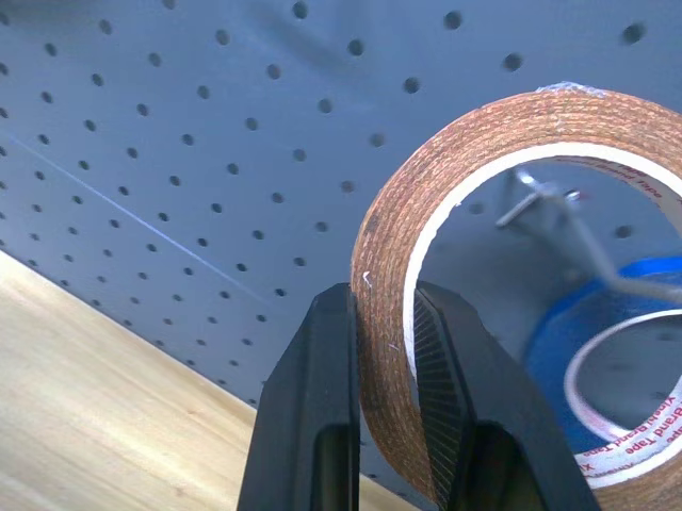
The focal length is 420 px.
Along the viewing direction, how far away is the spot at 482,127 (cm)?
Maybe 9.0 cm.
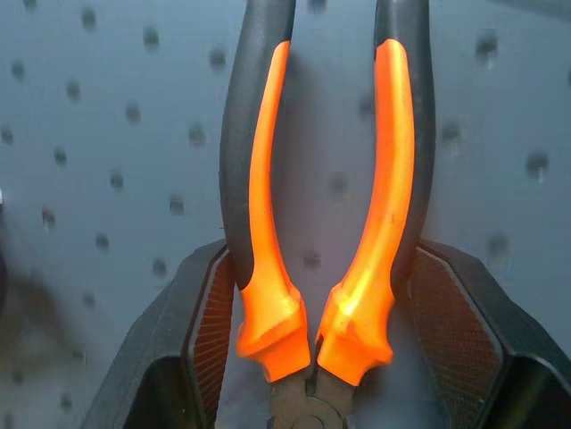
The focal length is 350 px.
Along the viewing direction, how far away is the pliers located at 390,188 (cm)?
Maybe 8.1 cm.
